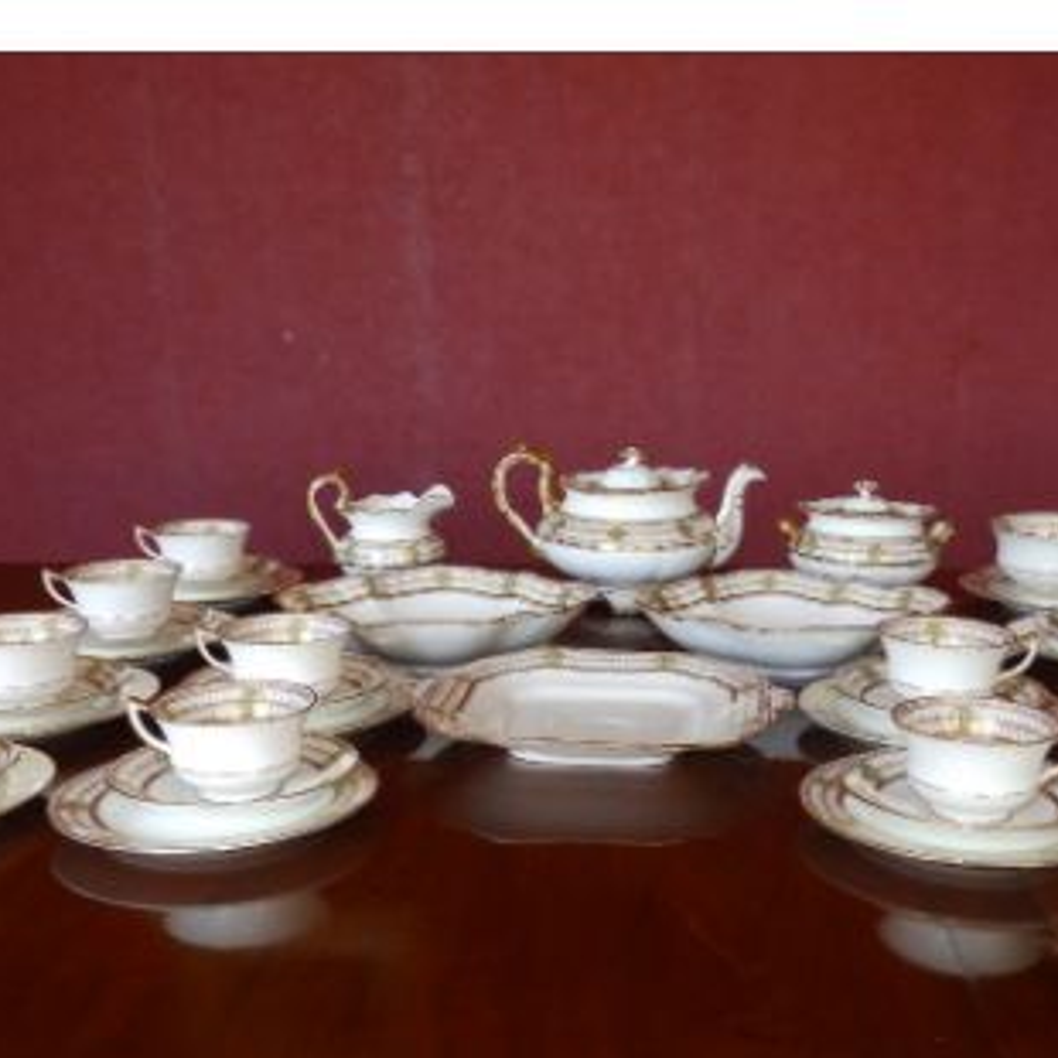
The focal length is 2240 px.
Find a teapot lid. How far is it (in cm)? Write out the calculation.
Position in the image: (633, 476)
Edges: (568, 479), (704, 476)
Size in the image = √((704 - 568)² + (479 - 476)²) = 136 px
True size ≈ 11.4 cm
Distance = focal length · true size / size in the image = 2240 · 11.4 / 136 = 187.8 cm
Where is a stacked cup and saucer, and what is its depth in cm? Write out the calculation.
Position in the image: (223, 766)
Edges: (59, 831), (342, 742)
Size in the image = √((342 - 59)² + (831 - 742)²) = 297 px
True size ≈ 17.9 cm
Distance = focal length · true size / size in the image = 2240 · 17.9 / 297 = 135.0 cm
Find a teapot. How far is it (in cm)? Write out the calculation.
Position in the image: (626, 520)
Edges: (493, 499), (738, 530)
Size in the image = √((738 - 493)² + (530 - 499)²) = 247 px
True size ≈ 20.2 cm
Distance = focal length · true size / size in the image = 2240 · 20.2 / 247 = 183.2 cm
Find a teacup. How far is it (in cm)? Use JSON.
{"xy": [984, 755], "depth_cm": 130.9}
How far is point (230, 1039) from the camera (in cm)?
114.5
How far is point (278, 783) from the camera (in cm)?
135.8
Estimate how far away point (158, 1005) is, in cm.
117.2
